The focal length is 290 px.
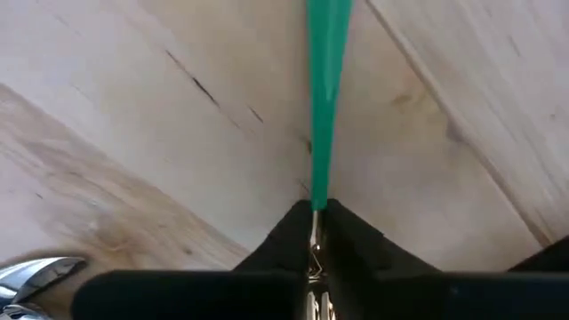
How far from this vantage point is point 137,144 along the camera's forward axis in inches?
3.53

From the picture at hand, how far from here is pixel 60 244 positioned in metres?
0.106

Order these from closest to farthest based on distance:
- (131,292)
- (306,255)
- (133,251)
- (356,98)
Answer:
(131,292)
(306,255)
(356,98)
(133,251)

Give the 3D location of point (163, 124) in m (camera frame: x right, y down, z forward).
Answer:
(-0.037, -0.011, 0.087)

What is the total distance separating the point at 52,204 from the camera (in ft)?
0.318

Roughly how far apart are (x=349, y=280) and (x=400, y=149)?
5.2cm

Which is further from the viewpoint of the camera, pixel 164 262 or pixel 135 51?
pixel 164 262

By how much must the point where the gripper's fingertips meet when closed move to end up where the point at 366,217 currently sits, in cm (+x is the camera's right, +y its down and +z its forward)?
(2.1, 0.3, 0.4)

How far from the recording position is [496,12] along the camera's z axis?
8.2 cm

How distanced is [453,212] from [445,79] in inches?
2.23

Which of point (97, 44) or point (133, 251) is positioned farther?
point (133, 251)

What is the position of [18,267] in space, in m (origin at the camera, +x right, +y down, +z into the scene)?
(-0.101, 0.040, 0.108)

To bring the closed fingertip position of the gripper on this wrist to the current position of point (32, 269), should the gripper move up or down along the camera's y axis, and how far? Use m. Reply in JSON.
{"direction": "down", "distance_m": 0.023}

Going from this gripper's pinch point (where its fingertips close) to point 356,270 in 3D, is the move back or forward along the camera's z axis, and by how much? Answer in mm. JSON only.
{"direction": "back", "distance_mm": 45}

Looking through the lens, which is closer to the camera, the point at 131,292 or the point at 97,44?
the point at 131,292

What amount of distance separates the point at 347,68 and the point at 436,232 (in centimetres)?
8.2

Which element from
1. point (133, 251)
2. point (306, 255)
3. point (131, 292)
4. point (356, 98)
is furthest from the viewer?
point (133, 251)

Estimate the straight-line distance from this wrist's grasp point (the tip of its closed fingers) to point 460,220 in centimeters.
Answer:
6.4

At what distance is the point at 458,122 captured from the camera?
9.8 centimetres

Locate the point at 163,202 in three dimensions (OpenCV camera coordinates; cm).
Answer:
(-4.3, 1.4, 10.0)

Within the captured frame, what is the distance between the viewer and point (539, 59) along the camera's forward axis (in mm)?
90

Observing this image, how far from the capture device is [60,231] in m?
0.103

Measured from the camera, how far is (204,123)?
8.8 centimetres

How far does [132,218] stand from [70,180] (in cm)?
2.3

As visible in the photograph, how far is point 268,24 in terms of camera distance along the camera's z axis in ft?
0.255

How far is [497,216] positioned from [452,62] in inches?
2.91

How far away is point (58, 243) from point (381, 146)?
0.123m
